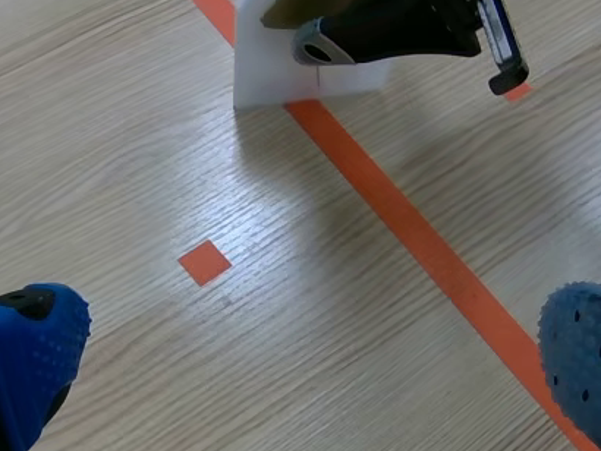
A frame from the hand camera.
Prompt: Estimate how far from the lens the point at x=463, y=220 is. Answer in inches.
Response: about 12.2 inches

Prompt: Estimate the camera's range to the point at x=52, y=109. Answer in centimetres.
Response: about 32.7 centimetres

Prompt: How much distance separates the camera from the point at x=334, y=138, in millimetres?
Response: about 329 millimetres

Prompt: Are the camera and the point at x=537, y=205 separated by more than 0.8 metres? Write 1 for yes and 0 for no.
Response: 0

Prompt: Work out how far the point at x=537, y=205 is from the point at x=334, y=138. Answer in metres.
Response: about 0.115 metres

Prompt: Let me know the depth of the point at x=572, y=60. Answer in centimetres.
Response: about 36.4 centimetres

